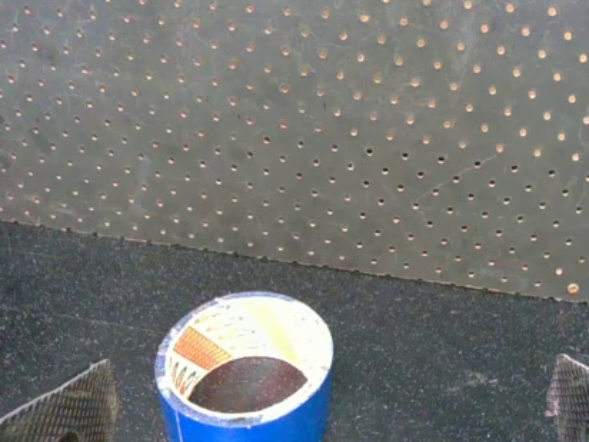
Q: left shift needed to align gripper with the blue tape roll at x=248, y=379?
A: yep
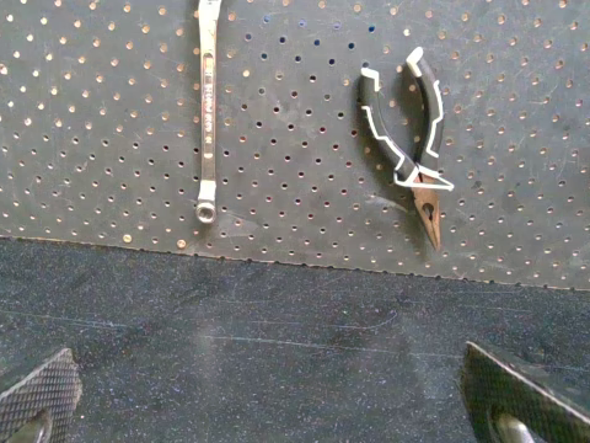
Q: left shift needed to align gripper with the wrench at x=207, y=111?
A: yep
